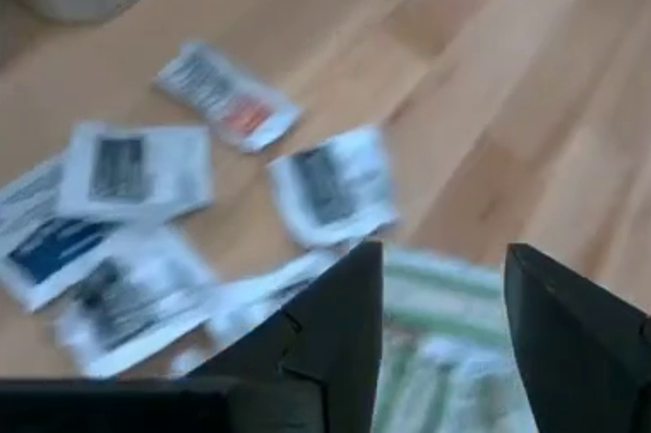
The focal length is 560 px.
The approach-axis offset between the TCP and the squarish white packets at (136, 172) is 0.118 m.
Compared with the jaws, the squarish white packets at (136, 172) is off to the left.
